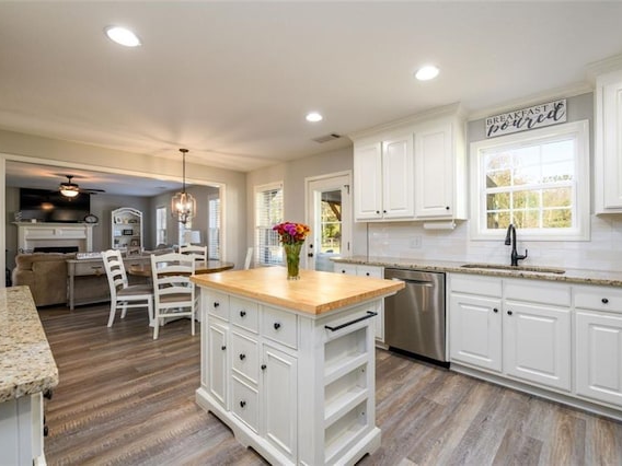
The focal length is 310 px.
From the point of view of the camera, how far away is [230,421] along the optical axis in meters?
1.94

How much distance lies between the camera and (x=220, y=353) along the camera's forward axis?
2034mm

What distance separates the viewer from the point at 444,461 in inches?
66.1

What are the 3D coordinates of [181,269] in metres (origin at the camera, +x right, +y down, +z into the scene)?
(-1.52, 0.43, 3.71)

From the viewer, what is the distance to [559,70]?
2.27 meters

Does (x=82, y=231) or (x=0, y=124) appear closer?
(x=0, y=124)

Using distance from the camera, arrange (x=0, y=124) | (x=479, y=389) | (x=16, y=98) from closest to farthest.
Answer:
(x=479, y=389) → (x=16, y=98) → (x=0, y=124)

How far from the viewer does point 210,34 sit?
6.34 feet

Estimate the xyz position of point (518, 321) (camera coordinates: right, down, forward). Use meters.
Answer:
(1.59, 0.67, 2.32)

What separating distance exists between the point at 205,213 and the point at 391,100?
5.76 m

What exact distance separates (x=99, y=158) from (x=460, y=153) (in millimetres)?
4564

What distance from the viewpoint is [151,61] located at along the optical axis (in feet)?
7.35

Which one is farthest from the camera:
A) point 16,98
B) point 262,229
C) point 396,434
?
point 262,229

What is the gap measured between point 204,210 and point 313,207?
3788mm

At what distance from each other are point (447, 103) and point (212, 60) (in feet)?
6.81

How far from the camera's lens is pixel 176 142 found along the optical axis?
4175 millimetres

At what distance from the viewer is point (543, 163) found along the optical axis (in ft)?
9.10

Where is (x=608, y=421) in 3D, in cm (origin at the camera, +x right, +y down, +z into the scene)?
(195, 124, 197)

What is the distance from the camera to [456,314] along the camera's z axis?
266cm

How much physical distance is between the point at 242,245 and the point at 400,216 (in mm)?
3578

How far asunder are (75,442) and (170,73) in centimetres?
252

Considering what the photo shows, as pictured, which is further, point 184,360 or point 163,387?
point 184,360

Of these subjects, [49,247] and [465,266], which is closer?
[465,266]
